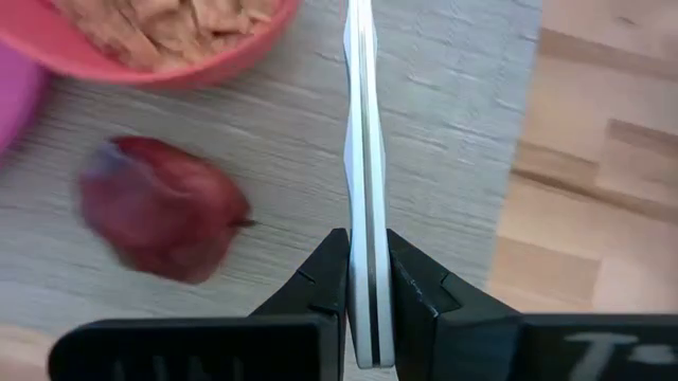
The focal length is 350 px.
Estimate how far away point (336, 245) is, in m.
0.092
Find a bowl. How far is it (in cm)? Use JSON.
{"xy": [38, 33], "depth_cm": 15.0}
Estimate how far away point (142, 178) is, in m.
0.142
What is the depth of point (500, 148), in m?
0.207
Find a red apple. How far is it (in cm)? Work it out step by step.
Position in the image: (163, 204)
Opposite edges: (89, 162), (225, 251)
Size in the image = sqrt((225 - 89)**2 + (251 - 162)**2) = 163 px
Physical size ~ 6.8 cm
Depth = focal length * physical size / size in the image = 350 * 6.8 / 163 = 14.6 cm
